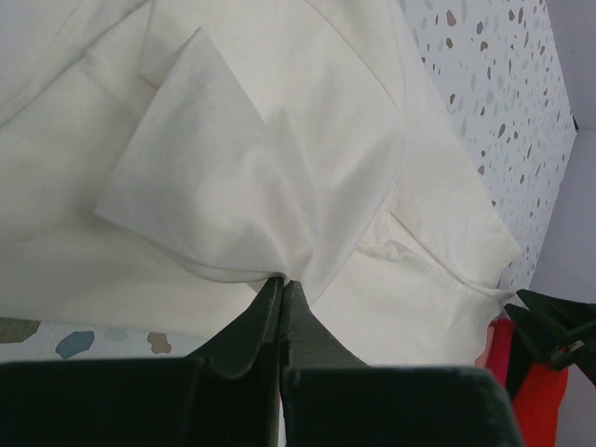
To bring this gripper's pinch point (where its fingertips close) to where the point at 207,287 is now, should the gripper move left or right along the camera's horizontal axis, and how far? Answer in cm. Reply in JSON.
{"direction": "left", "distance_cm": 4.8}

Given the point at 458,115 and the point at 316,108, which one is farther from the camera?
the point at 458,115

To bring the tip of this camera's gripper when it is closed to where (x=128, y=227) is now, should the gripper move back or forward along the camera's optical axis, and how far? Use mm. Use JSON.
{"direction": "forward", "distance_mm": 19}

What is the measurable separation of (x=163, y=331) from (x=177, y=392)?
0.182 m

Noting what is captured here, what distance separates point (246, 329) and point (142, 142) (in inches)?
4.40

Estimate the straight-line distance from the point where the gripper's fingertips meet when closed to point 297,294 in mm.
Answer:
27

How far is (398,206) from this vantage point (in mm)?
334

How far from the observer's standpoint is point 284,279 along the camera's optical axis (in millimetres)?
160

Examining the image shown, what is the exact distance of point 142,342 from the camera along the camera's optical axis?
0.190 meters

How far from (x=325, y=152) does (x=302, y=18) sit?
0.082m

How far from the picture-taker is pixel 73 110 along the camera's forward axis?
0.149m

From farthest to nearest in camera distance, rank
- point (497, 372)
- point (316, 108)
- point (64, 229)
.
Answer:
point (497, 372) → point (316, 108) → point (64, 229)

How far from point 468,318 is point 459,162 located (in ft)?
0.822

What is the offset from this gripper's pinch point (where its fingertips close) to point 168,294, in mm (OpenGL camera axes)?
(-65, -12, -46)

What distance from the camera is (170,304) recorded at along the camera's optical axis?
197mm

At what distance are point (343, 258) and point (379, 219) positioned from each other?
6.2cm

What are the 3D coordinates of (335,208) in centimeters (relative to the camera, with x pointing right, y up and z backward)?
(2.2, 1.3, -25.7)

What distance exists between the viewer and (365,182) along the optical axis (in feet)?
0.894

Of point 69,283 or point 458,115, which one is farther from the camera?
point 458,115

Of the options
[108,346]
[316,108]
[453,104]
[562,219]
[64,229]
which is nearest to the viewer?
[64,229]

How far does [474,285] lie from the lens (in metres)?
0.512

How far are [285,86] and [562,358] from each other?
480 millimetres

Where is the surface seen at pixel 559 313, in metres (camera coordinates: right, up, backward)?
(0.333, -0.113, -0.469)

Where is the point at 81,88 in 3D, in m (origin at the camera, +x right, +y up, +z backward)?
(-0.093, 0.058, -0.149)

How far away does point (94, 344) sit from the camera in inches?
6.81

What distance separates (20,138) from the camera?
0.139 metres

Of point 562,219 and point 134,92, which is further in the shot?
point 562,219
